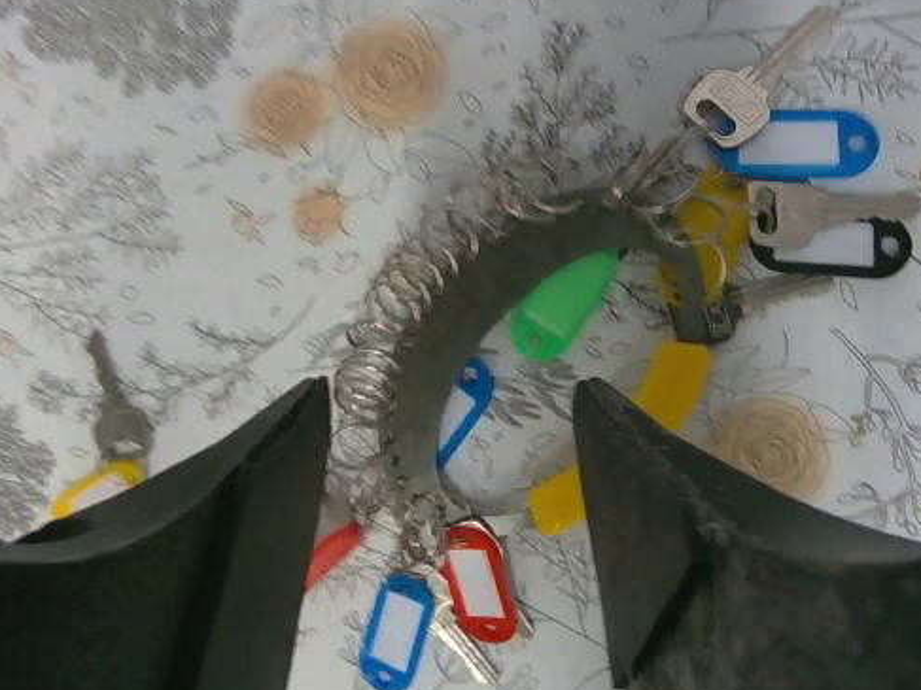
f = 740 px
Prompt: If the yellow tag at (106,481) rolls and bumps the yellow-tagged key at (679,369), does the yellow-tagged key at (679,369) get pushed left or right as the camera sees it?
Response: Right

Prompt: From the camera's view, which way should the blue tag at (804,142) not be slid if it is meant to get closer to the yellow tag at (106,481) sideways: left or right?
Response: Right

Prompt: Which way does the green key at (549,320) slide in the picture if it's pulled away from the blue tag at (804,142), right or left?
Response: Left

